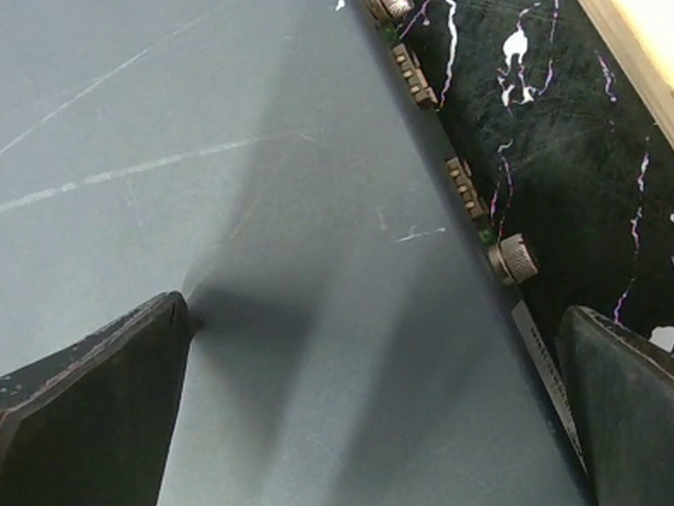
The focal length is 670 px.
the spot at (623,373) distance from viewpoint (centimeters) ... 10.8
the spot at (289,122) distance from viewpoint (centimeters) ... 14.2
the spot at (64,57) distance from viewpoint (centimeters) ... 16.5
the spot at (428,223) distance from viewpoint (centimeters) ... 13.2
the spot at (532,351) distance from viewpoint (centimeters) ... 13.5
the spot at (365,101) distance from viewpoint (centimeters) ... 13.5
